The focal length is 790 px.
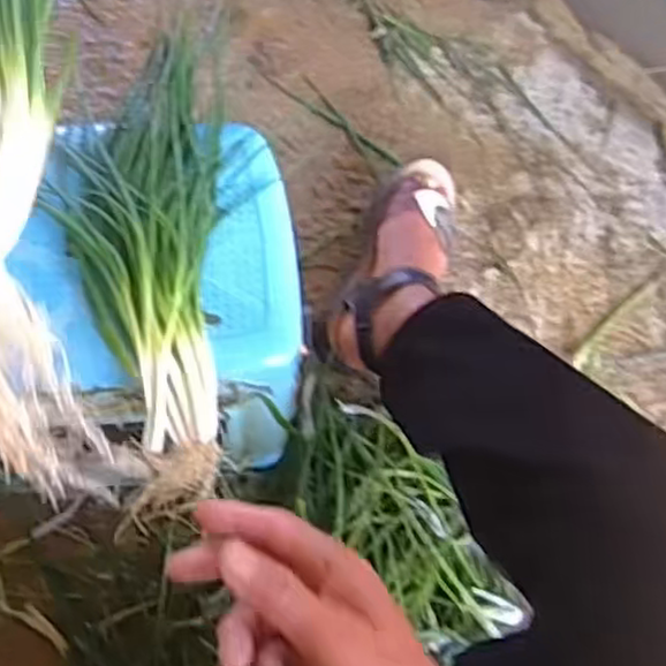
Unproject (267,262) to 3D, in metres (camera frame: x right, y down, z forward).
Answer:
(-0.049, -0.052, 0.567)

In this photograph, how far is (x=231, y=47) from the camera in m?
0.958

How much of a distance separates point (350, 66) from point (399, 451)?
1.632ft

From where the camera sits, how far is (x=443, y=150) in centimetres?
96.9

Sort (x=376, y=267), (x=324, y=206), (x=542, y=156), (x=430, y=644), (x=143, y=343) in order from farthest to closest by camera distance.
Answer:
(x=542, y=156), (x=324, y=206), (x=376, y=267), (x=430, y=644), (x=143, y=343)

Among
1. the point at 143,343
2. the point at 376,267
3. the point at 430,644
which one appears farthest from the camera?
the point at 376,267

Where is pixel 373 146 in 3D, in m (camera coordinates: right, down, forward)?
(0.042, -0.221, 0.951)

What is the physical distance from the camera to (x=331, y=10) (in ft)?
3.379

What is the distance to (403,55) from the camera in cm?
101.9

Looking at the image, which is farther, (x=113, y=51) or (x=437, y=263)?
(x=113, y=51)

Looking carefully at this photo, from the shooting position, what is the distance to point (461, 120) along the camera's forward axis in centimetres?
99.0

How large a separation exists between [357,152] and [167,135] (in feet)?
1.369

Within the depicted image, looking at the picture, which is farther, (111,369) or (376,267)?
(376,267)

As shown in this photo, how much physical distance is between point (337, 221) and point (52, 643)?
516 mm

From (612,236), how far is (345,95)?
1.124ft

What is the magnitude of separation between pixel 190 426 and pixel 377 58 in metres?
0.671

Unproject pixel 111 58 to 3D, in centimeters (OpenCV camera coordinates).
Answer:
(-27.6, -34.5, 93.7)

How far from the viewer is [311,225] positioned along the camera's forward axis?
88.9 cm

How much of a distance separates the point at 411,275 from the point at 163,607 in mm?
370

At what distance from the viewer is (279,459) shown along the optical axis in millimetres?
727

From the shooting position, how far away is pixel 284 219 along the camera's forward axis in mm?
588

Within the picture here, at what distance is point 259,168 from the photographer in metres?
0.591

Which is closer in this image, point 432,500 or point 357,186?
point 432,500
